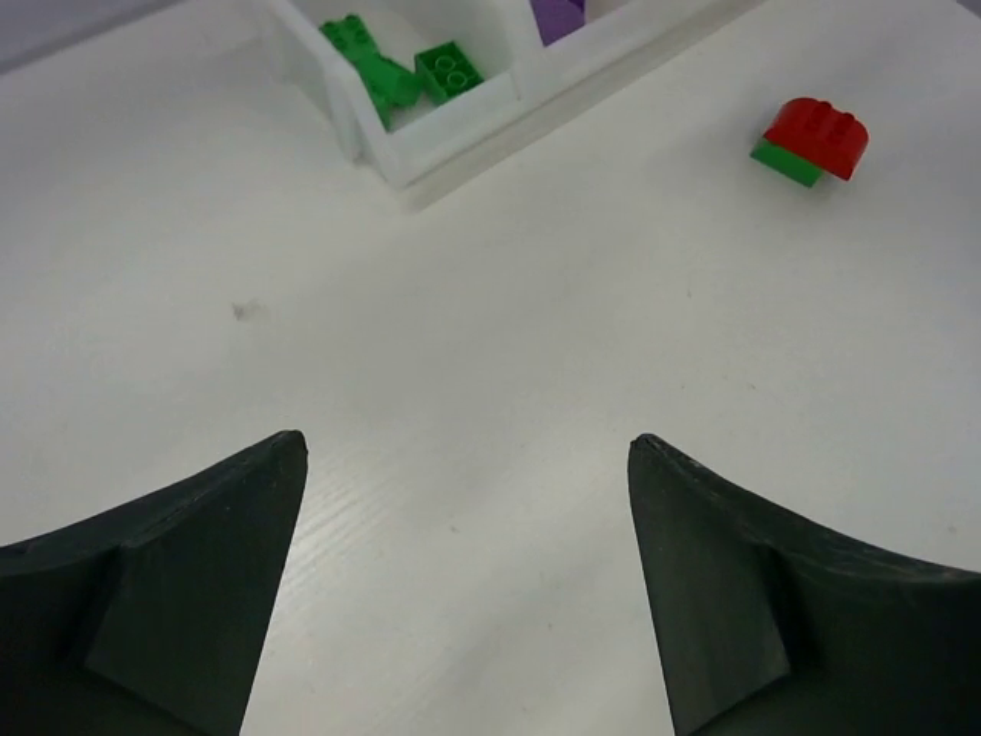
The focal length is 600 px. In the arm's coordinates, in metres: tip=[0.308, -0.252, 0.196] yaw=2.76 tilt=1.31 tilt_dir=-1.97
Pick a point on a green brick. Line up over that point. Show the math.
Green brick: at (348, 34)
Spot straight below the gripper: (447, 551)
Offset right in the picture: about -0.080 m
Offset up in the picture: about 0.337 m
Picture right, in the arm's axes = (cos(yaw), sin(yaw)) = (cos(2.76), sin(2.76)) = (-0.928, 0.372)
Picture up, in the arm's axes = (-sin(yaw), cos(yaw)) = (-0.372, -0.928)
Move = offset right * picture right + offset up * picture up = -0.080 * (-0.928, 0.372) + 0.337 * (-0.372, -0.928) = (-0.051, -0.342) m
New position = tip + move = (0.308, -0.252) + (-0.051, -0.342) = (0.257, -0.594) m
Distance to move = sqrt((-0.051)^2 + (-0.342)^2) = 0.346 m
Lined up already (within 0.02 m)? 0.346 >= 0.02, so no
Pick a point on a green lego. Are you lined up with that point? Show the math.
Green lego: at (448, 75)
Spot straight below the gripper: (447, 551)
Offset right in the picture: about -0.011 m
Offset up in the picture: about 0.303 m
Picture right, in the arm's axes = (cos(yaw), sin(yaw)) = (cos(2.76), sin(2.76)) = (-0.928, 0.372)
Picture up, in the arm's axes = (-sin(yaw), cos(yaw)) = (-0.372, -0.928)
Move = offset right * picture right + offset up * picture up = -0.011 * (-0.928, 0.372) + 0.303 * (-0.372, -0.928) = (-0.103, -0.285) m
New position = tip + move = (0.308, -0.252) + (-0.103, -0.285) = (0.205, -0.537) m
Distance to move = sqrt((-0.103)^2 + (-0.285)^2) = 0.303 m
Lined up (within 0.02 m)? 0.303 >= 0.02, so no
